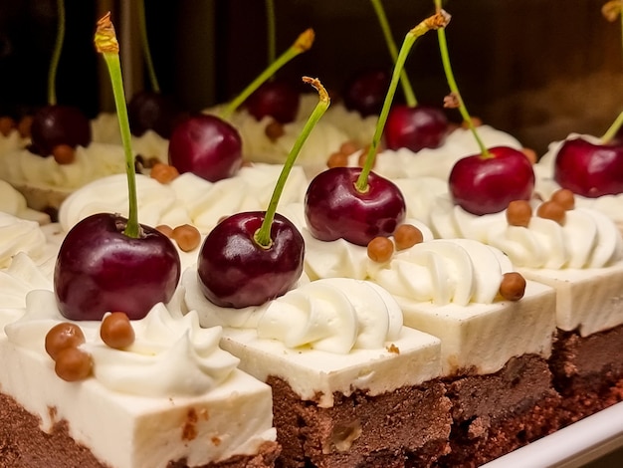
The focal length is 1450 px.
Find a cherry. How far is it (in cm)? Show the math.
Location: (113, 239)
Edge pixels: (107, 15), (110, 311)
Span in the image = sqrt((110 - 107)^2 + (311 - 15)^2) = 296 px
Real span ≈ 6.1 cm
Depth = focal length * real span / span in the image = 1450 * 6.1 / 296 = 29.9 cm
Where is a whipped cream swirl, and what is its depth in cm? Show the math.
Location: (311, 315)
Edge pixels: (186, 303), (401, 321)
Span in the image = sqrt((401 - 186)^2 + (321 - 303)^2) = 216 px
Real span ≈ 4.7 cm
Depth = focal length * real span / span in the image = 1450 * 4.7 / 216 = 31.6 cm
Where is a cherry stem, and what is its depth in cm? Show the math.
Location: (121, 112)
Edge pixels: (105, 14), (137, 237)
Span in the image = sqrt((137 - 105)^2 + (237 - 14)^2) = 225 px
Real span ≈ 4.4 cm
Depth = focal length * real span / span in the image = 1450 * 4.4 / 225 = 28.4 cm
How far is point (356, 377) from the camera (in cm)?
30.6
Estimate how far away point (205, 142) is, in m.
0.419
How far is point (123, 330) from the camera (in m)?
0.287
